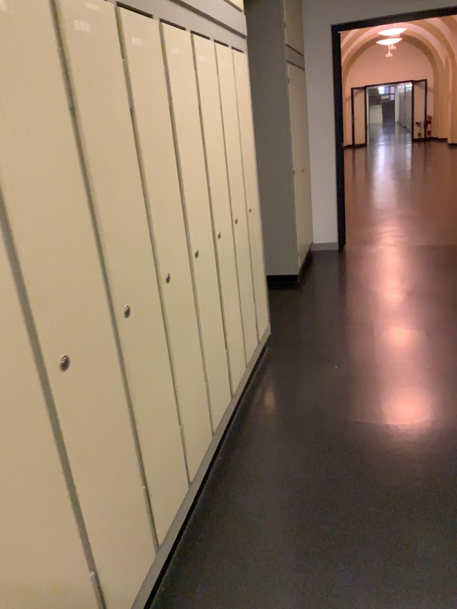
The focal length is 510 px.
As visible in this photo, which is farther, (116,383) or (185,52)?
(185,52)

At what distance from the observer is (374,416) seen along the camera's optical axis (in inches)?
98.1

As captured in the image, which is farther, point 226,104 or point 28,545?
point 226,104

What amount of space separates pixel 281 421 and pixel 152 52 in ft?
5.75

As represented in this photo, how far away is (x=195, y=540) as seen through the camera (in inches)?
73.3

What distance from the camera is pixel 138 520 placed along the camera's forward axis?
1479 millimetres

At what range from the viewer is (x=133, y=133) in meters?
1.47

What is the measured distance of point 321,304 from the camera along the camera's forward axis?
403 cm

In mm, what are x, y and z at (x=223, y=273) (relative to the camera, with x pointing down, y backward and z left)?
(-113, -2367, 17)

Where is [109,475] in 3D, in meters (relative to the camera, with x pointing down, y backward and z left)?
(0.46, -1.31, 0.30)

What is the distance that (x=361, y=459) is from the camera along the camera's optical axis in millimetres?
2193

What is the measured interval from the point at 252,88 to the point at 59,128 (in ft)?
10.5

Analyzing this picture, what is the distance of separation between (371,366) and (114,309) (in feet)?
6.63

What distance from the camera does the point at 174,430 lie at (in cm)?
175

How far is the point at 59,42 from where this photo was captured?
112 centimetres

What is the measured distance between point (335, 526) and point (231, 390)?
831mm

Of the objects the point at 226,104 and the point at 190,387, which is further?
the point at 226,104

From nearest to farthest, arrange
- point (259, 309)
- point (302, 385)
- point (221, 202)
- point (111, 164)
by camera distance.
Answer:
point (111, 164) → point (221, 202) → point (302, 385) → point (259, 309)

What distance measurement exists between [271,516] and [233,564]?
0.26 metres

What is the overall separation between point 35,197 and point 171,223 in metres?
0.75

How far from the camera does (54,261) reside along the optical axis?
110 cm

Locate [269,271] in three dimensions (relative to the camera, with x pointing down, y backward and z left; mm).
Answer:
(-246, -4695, -383)

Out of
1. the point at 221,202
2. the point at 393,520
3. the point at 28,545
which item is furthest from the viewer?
the point at 221,202
